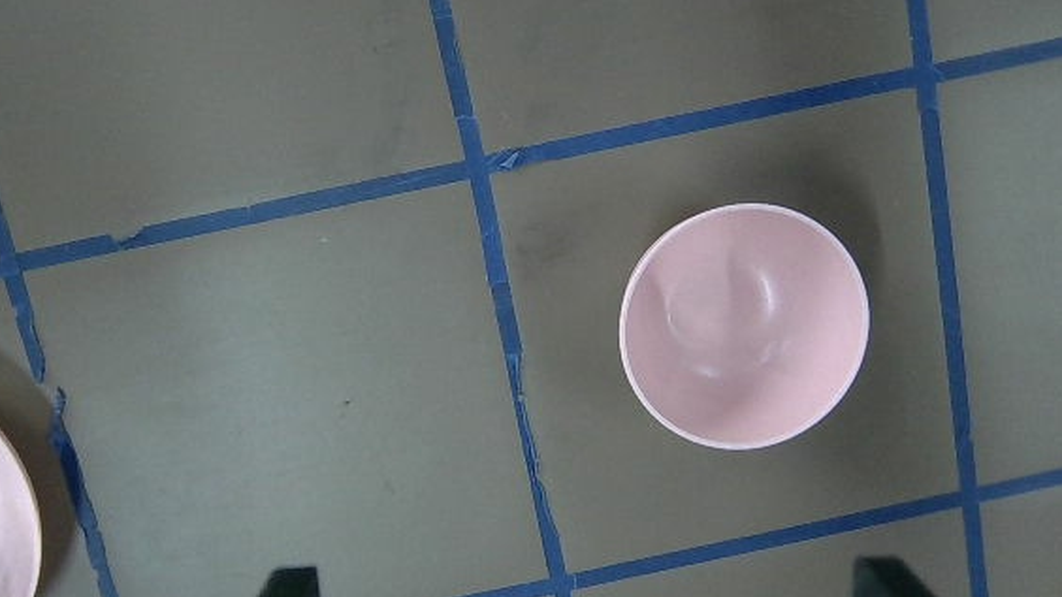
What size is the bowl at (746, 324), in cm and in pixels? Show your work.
Actual size ≈ 11.8 cm
Opposite edges: (620, 326), (868, 326)
Apparent size = 868 - 620 = 248 px
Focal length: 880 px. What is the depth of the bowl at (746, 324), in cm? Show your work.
Depth = focal length · actual size / apparent size = 880 · 11.8 / 248 = 41.9 cm
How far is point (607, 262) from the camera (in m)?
0.46
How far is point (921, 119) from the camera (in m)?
0.45
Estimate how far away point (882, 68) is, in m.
0.45
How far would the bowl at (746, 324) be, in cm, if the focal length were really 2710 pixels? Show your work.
Depth = focal length · actual size / apparent size = 2710 · 11.8 / 248 = 128.9 cm
